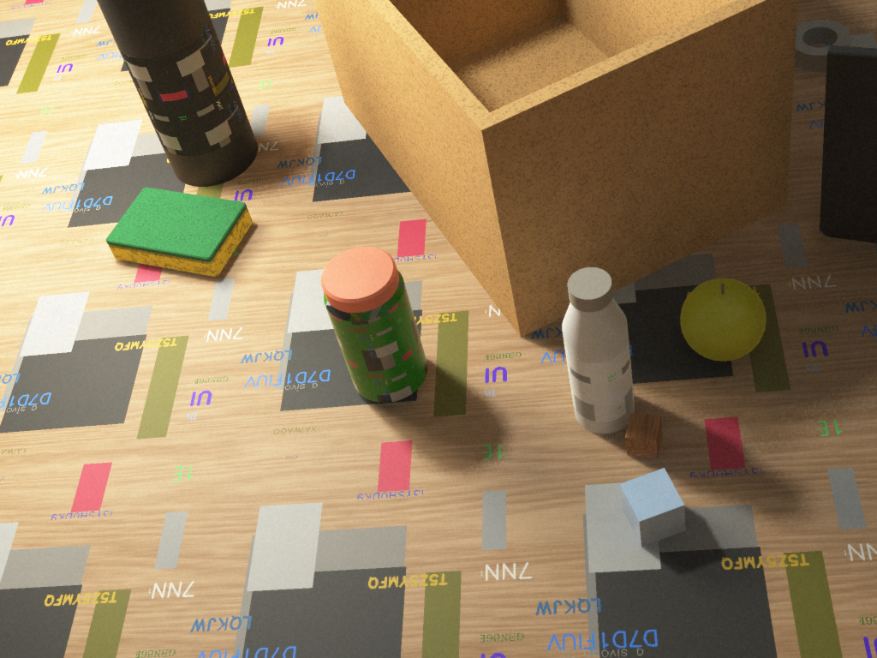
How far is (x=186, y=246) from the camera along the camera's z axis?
1.099 m

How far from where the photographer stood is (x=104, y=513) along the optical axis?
949 millimetres

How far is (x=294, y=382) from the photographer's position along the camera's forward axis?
1004mm

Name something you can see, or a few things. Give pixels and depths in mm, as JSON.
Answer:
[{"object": "cube", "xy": [643, 435], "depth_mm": 881}, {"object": "jar", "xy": [374, 324], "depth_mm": 896}]

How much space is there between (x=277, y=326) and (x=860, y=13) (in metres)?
0.648

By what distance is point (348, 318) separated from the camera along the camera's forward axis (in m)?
0.895

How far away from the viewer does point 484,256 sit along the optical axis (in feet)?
3.228

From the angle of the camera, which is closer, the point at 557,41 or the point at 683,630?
the point at 683,630

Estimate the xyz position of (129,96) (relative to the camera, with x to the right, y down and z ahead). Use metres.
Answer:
(-0.335, -0.252, 1.315)

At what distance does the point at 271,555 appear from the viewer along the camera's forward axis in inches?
35.31

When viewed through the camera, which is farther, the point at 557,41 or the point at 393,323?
the point at 557,41

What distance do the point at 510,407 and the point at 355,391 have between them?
0.130m

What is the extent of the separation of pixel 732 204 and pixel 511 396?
24.7cm

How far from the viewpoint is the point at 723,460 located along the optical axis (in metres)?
0.883

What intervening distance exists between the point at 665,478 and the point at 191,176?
58.3cm

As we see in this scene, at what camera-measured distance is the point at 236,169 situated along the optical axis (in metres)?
1.188

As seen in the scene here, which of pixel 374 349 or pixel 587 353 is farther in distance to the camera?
pixel 374 349

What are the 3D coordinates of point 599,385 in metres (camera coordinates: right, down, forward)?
(0.116, 0.040, 0.872)
